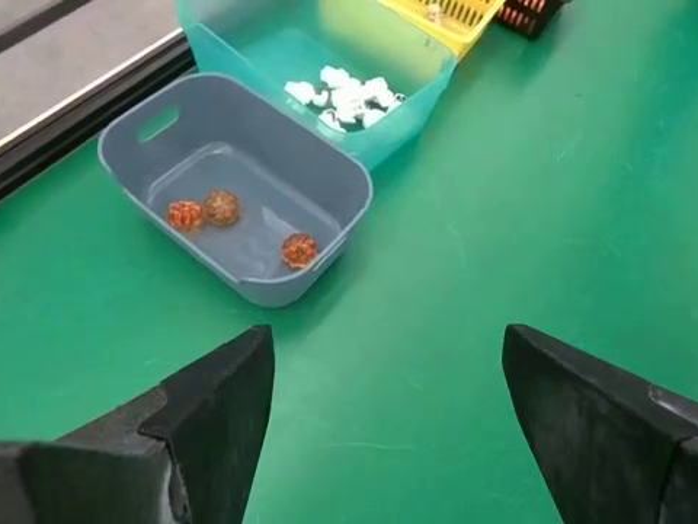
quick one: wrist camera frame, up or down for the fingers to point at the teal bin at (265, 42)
Shift up, then it points at the teal bin at (265, 42).
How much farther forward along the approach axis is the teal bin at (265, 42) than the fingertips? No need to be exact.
I'd say 37 centimetres.
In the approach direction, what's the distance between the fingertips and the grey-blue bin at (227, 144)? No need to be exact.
About 26 centimetres along the axis.
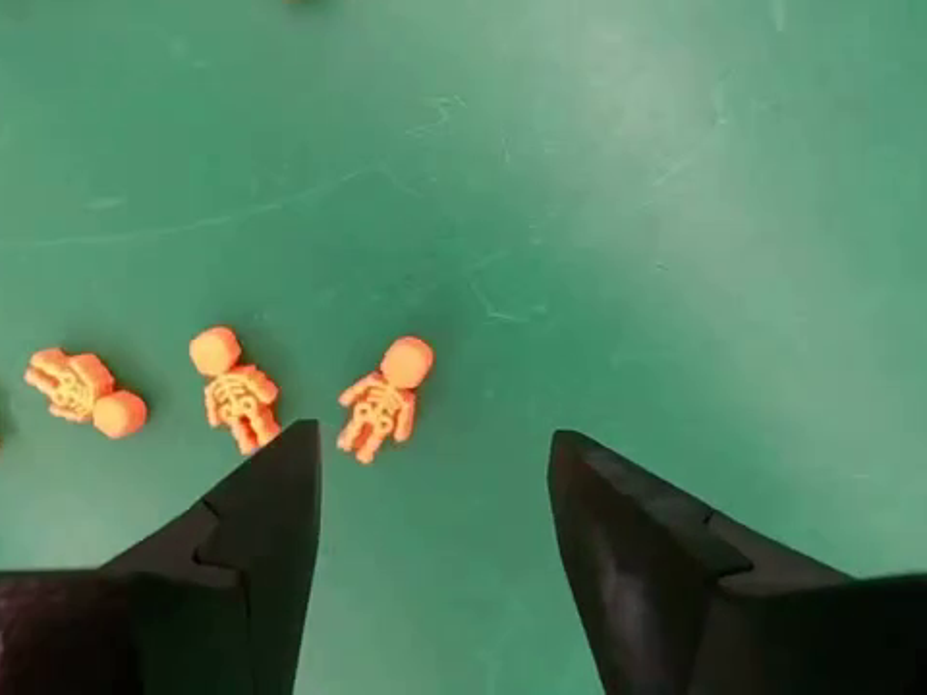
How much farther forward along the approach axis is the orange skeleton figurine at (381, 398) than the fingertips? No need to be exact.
I'd say 6 centimetres.
